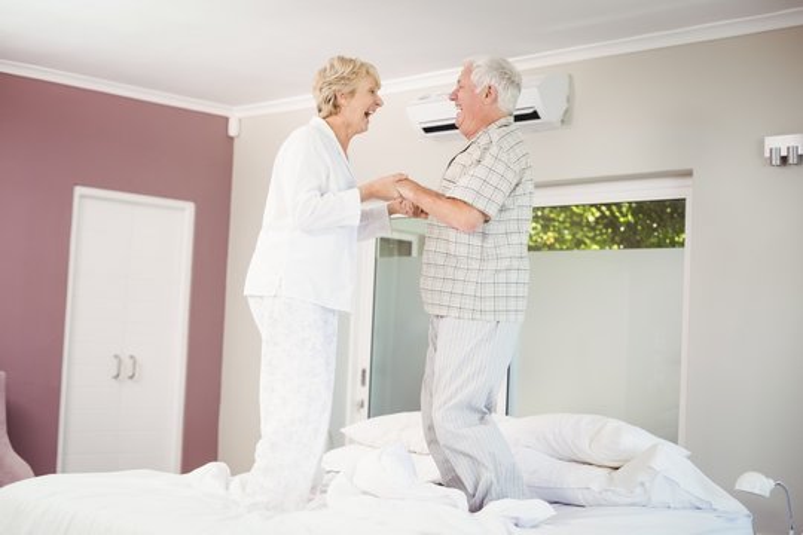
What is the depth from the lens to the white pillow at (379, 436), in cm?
388.5
